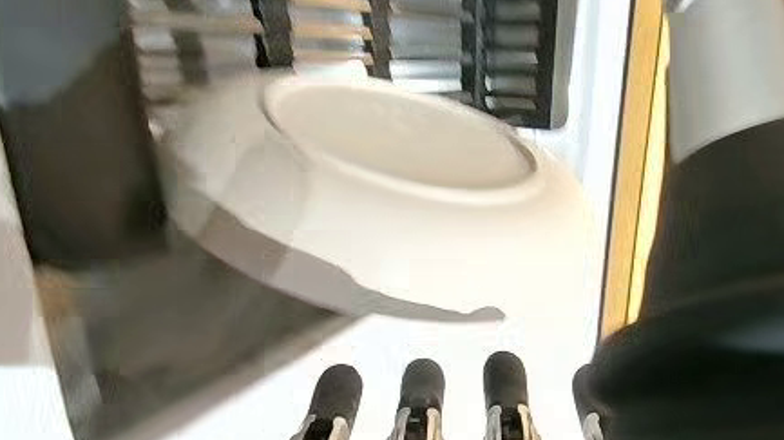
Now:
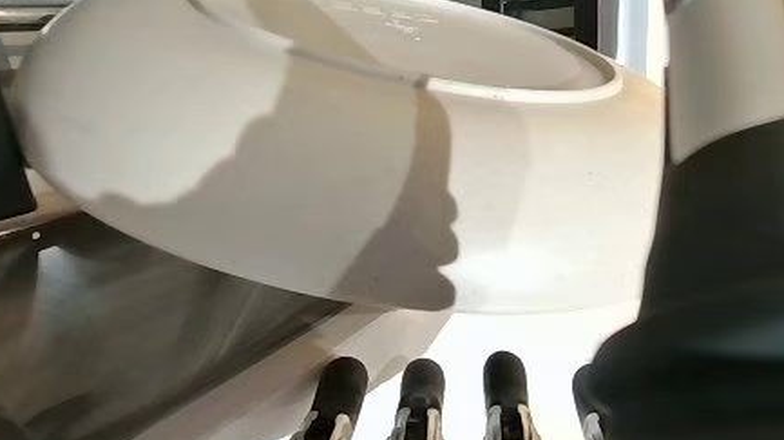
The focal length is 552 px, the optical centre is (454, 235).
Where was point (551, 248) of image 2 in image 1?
[462, 297]
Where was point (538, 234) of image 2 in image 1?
[455, 288]
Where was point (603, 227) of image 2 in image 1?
[495, 286]
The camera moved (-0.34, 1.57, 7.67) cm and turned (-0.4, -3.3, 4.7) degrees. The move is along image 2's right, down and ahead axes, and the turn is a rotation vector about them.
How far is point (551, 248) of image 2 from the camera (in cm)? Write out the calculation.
Match in image 1: (462, 297)
Lens distortion: small
Without the rotation = (462, 297) rotated by (0.4, 3.3, -4.7) degrees = (499, 291)
Disparity in x = 499 - 551 = -52 px
Pixels from centre = 499 - 454 = 45 px
Depth = (focal length · move right - pixels from centre · move ahead) / disparity = (552 · (-0.34) - 45 · 7.67) / (-52) = (-187.68 - 345.15) / (-52) = -532.83 / (-52) = 10.2 cm
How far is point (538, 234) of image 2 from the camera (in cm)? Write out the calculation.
Match in image 1: (455, 288)
Lens distortion: small
Without the rotation = (455, 288) rotated by (0.4, 3.3, -4.7) degrees = (491, 283)
Disparity in y = 283 - 234 = 49 px
Pixels from centre = 283 - 235 = 48 px
Depth = (focal length · move down - pixels from centre · move ahead) / disparity = (552 · 1.57 - 48 · 7.67) / 49 = (866.64 - 368.16) / 49 = 498.48 / 49 = 10.2 cm
